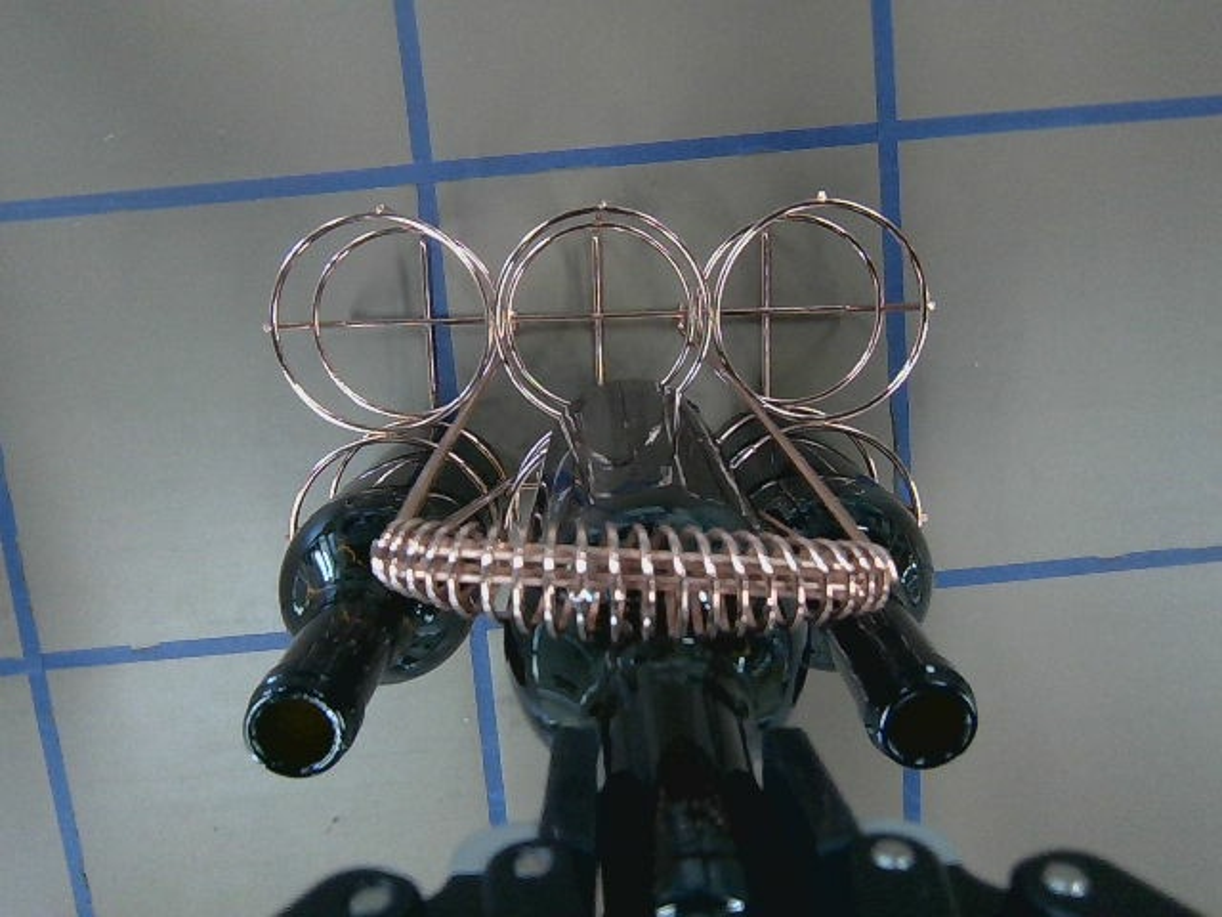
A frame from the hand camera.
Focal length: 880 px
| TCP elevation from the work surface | 320 mm |
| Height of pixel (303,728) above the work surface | 256 mm |
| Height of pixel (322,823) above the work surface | 0 mm |
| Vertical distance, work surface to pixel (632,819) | 348 mm |
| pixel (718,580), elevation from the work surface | 321 mm |
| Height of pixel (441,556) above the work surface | 319 mm |
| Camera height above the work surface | 467 mm |
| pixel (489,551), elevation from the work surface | 319 mm |
